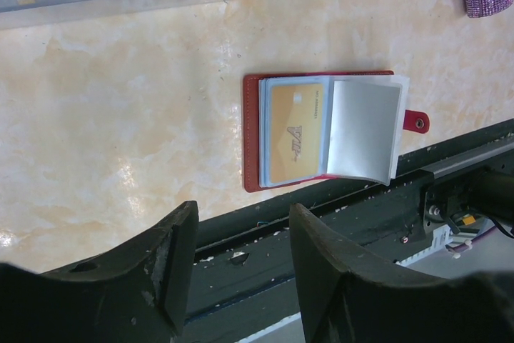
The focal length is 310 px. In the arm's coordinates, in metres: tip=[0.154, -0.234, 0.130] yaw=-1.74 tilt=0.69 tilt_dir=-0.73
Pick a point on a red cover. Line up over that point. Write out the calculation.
Red cover: at (415, 118)
Spot straight below the gripper: (183, 155)
Gap right in the image: about 0.223 m
Gap up in the image: about 0.024 m
Image right, in the arm's axes = (cos(yaw), sin(yaw)) = (cos(-1.74), sin(-1.74)) = (-0.168, -0.986)
Image up, in the arm's axes = (-sin(yaw), cos(yaw)) = (0.986, -0.168)
Move = gap right * image right + gap up * image up = 0.223 * (-0.168, -0.986) + 0.024 * (0.986, -0.168) = (-0.014, -0.224) m
Goal = tip + move = (0.154, -0.234) + (-0.014, -0.224) = (0.140, -0.458) m
Distance to move = sqrt((-0.014)^2 + (-0.224)^2) = 0.224 m
Lined up before the move (within 0.02 m)? 0.224 >= 0.02, so no
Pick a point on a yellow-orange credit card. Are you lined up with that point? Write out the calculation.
Yellow-orange credit card: at (298, 101)
Spot straight below the gripper: (183, 155)
Gap right in the image: about 0.099 m
Gap up in the image: about 0.041 m
Image right, in the arm's axes = (cos(yaw), sin(yaw)) = (cos(-1.74), sin(-1.74)) = (-0.168, -0.986)
Image up, in the arm's axes = (-sin(yaw), cos(yaw)) = (0.986, -0.168)
Move = gap right * image right + gap up * image up = 0.099 * (-0.168, -0.986) + 0.041 * (0.986, -0.168) = (0.024, -0.105) m
Goal = tip + move = (0.154, -0.234) + (0.024, -0.105) = (0.178, -0.339) m
Distance to move = sqrt(0.024^2 + (-0.105)^2) = 0.108 m
Lined up (within 0.02 m)? 0.108 >= 0.02, so no
